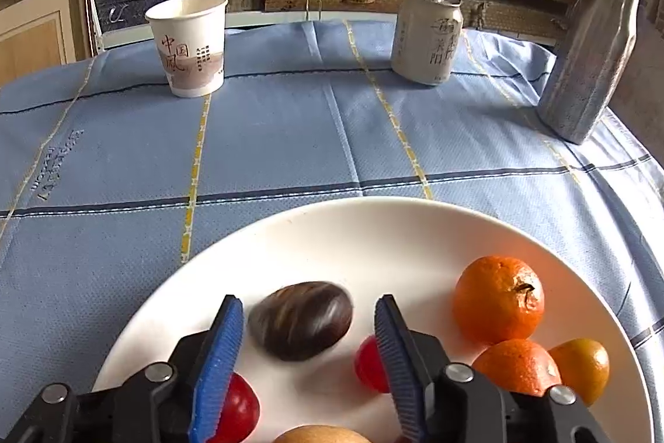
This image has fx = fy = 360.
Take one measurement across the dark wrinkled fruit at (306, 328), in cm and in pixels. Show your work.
Real size ≈ 3.3 cm
Edges: (285, 286), (319, 354)
Size in pixels = √((319 - 285)² + (354 - 286)²) = 76 px
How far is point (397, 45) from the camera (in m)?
0.319
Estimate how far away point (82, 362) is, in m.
0.149
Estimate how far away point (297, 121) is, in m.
0.283
